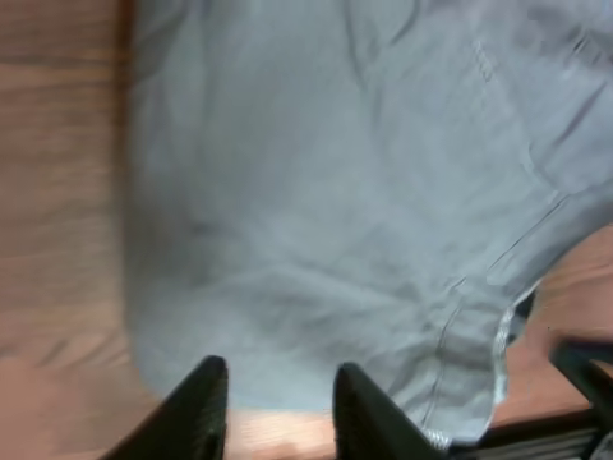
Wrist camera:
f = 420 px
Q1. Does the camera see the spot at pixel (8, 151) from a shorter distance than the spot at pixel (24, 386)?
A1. yep

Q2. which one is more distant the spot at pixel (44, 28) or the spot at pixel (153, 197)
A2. the spot at pixel (153, 197)

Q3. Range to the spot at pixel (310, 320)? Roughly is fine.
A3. approx. 27 centimeters

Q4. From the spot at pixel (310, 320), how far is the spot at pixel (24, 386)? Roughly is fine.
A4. approx. 20 centimeters

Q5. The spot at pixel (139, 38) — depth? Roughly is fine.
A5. approx. 17 centimeters

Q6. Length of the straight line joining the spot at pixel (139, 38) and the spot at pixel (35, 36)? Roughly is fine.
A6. approx. 4 centimeters

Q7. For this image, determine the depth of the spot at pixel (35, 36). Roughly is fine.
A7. approx. 16 centimeters

